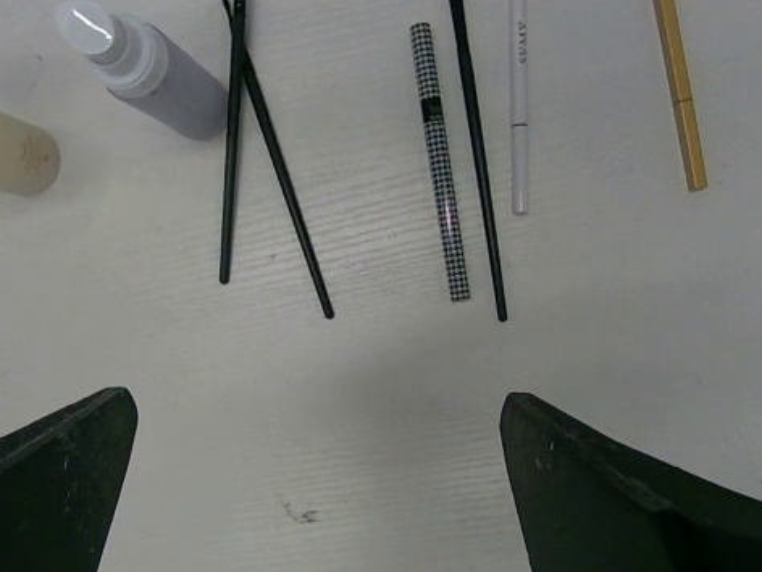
**Question:** Determine whether the black pencil at (456, 0) lies to the left or right of the gripper fingers in image coordinates.
A) right B) left
**Answer:** A

**Question:** Moving the gripper 300 mm ahead, are its fingertips left short of the black pencil at (456, 0)?
A) No B) Yes
**Answer:** A

**Question:** Could you check whether the white pencil at (517, 4) is right or left of the gripper in this image?
A) left B) right
**Answer:** B

